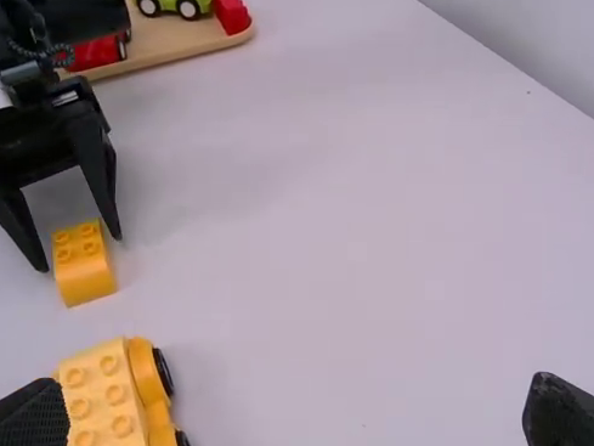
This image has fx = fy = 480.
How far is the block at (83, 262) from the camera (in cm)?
27.9
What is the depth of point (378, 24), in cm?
52.7
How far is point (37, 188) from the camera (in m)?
0.371
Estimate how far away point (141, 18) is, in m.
0.546
